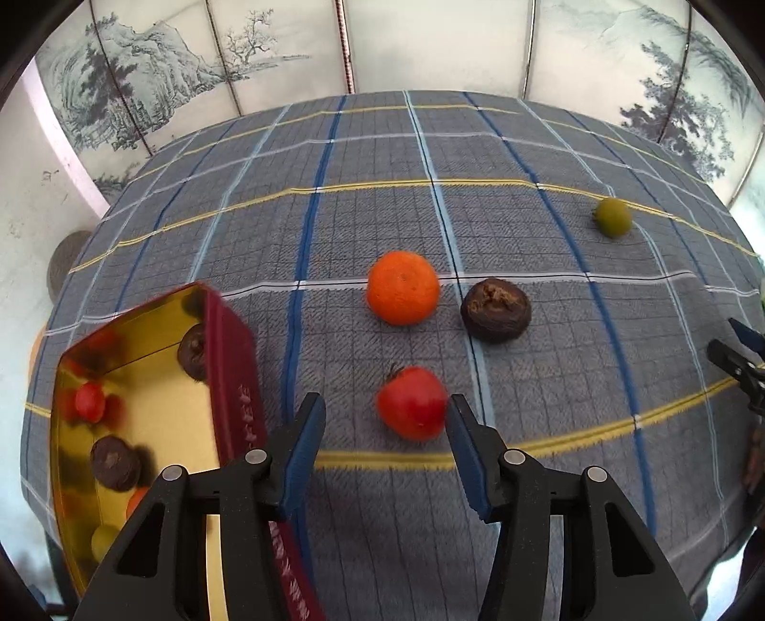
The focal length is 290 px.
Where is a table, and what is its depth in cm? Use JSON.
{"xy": [549, 240], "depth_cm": 19.7}
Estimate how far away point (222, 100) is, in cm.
71.3
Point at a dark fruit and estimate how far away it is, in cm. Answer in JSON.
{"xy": [496, 309], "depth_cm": 14.5}
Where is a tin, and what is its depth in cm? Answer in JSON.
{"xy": [234, 373], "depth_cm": 12.9}
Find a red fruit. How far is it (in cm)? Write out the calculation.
Pixel: (413, 403)
Opposite edges: (391, 429), (440, 380)
Size in pixels = sqrt((440 - 391)**2 + (429 - 380)**2) = 69 px
Real size ~ 3.1 cm
Depth = focal length * real size / size in pixels = 290 * 3.1 / 69 = 13.0 cm
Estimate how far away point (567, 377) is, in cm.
14.5
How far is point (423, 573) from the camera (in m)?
0.102
